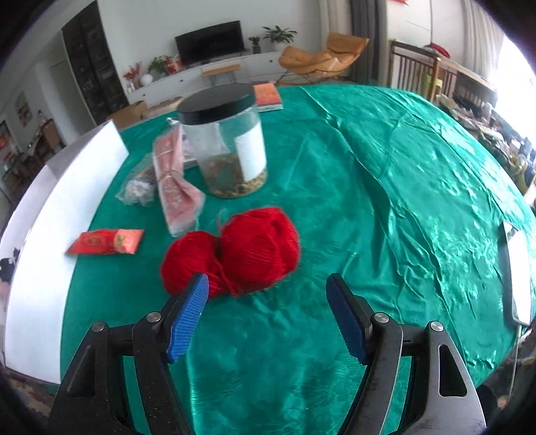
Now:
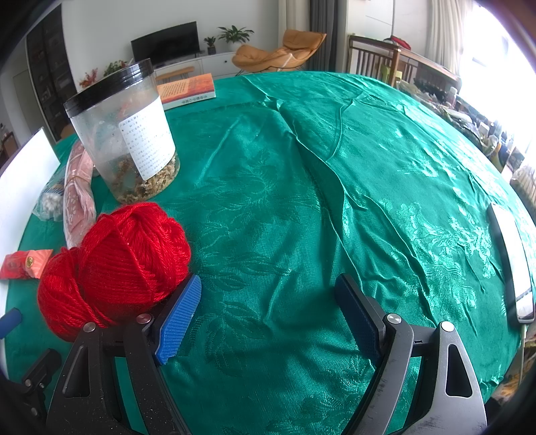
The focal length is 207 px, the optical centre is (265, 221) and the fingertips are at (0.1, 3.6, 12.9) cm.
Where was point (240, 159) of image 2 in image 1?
[316, 172]
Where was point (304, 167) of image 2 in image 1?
[362, 182]
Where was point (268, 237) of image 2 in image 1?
[341, 230]
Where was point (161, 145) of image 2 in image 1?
[261, 156]
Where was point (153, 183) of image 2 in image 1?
[250, 184]
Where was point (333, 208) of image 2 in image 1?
[382, 215]
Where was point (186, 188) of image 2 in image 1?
[277, 190]
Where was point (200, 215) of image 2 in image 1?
[293, 212]
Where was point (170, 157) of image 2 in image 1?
[264, 166]
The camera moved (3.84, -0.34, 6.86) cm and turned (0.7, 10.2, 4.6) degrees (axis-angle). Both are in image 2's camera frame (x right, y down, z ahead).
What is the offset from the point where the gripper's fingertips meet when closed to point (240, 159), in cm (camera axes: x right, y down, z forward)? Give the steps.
Match in image 1: (316, 172)
Lens distortion: too large to triangulate
Depth ~ 19.5 cm
Right of the camera ~ -2.4 cm
Down from the camera ~ -6.0 cm
From the fingertips = (right, down, depth) - fingertips = (-2.4, -6.0, 19.5) - (0.1, 3.6, 12.9) = (-2.5, -9.6, 6.6) cm
Is that point where the fingertips would close? no
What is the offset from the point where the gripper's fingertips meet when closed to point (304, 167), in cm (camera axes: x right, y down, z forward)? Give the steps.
Match in image 1: (362, 182)
Lens distortion: too large to triangulate
Depth ~ 18.4 cm
Right of the camera ~ 3.6 cm
Down from the camera ~ -5.0 cm
From the fingertips = (right, down, depth) - fingertips = (3.6, -5.0, 18.4) - (0.1, 3.6, 12.9) = (3.5, -8.6, 5.5) cm
Is that point where the fingertips would close? no
